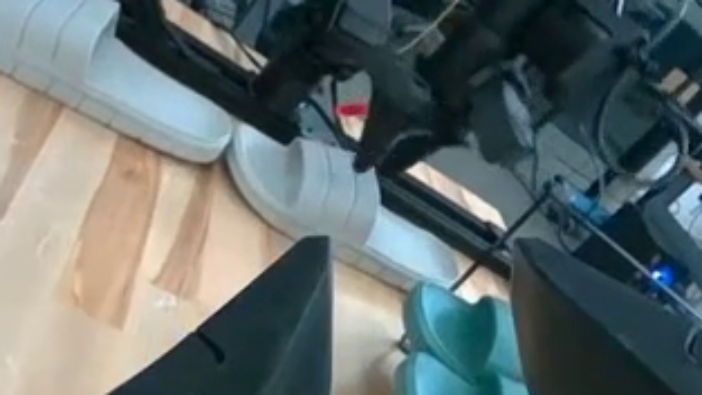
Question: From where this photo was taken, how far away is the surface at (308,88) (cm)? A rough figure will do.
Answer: 72 cm

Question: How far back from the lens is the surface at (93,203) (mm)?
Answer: 498 mm

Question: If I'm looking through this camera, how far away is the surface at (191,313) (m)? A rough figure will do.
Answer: 0.48 m

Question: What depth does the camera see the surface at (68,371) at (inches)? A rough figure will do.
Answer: 15 in

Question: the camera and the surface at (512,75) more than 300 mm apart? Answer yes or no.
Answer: yes

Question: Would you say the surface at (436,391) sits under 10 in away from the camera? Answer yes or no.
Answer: no

